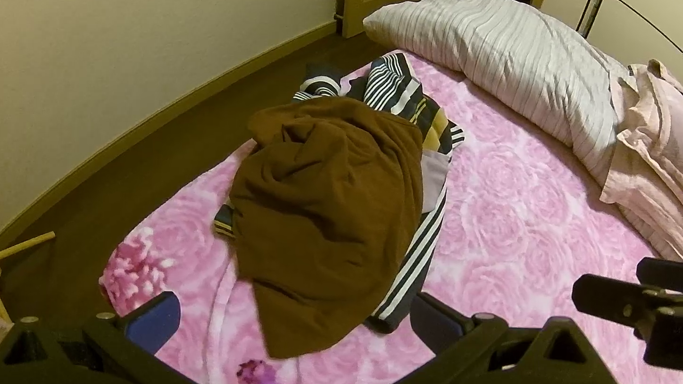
**Question:** Is the large brown garment near (328, 195) wider than a width of 60 centimeters?
**Answer:** no

**Question:** camera frame: the location of the large brown garment near (328, 195) relative to the striped garment near (390, 88), as left/right, up/down, forward/back distances? Answer in cm.
**Answer:** 12.1 centimeters left, then 19.2 centimeters down, then 15.8 centimeters back

